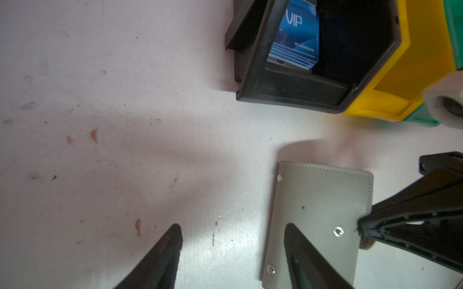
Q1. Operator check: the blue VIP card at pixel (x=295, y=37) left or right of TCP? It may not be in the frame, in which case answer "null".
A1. That's right.

